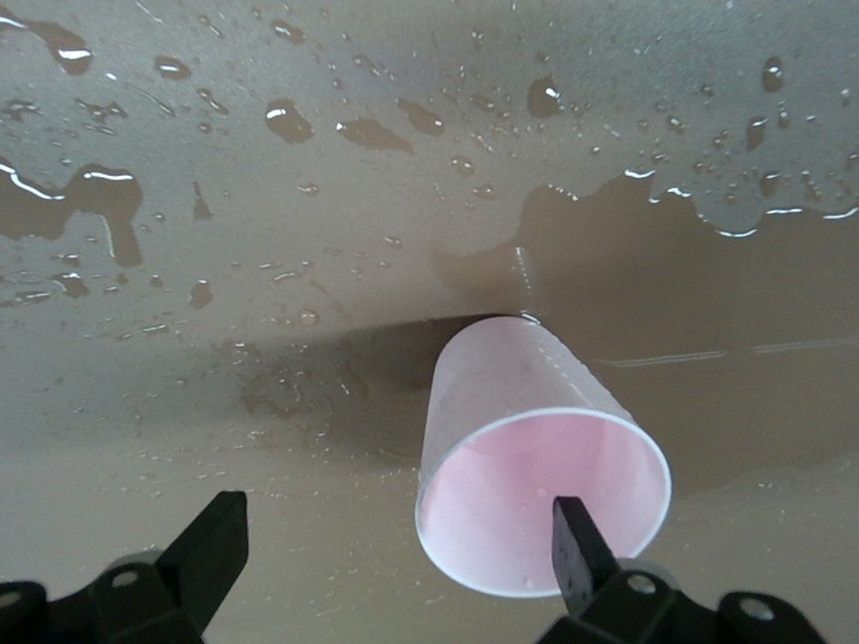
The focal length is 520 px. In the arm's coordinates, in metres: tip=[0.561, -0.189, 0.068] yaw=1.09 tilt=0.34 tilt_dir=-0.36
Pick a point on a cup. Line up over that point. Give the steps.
Cup: at (526, 430)
Where the gripper would land: (402, 396)
Offset right in the picture: about 0.053 m
Offset up in the picture: about -0.011 m
Picture right, in the arm's axes = (cos(yaw), sin(yaw)) = (cos(1.09), sin(1.09)) = (0.462, 0.887)
Picture up, in the arm's axes = (-sin(yaw), cos(yaw)) = (-0.887, 0.462)
Move = offset right * picture right + offset up * picture up = 0.053 * (0.462, 0.887) + (-0.011) * (-0.887, 0.462) = (0.034, 0.042) m
Goal = tip + move = (0.561, -0.189) + (0.034, 0.042) = (0.595, -0.147) m
Distance to move = sqrt(0.034^2 + 0.042^2) = 0.054 m
Lined up before moving (within 0.02 m)? 0.054 >= 0.02, so no
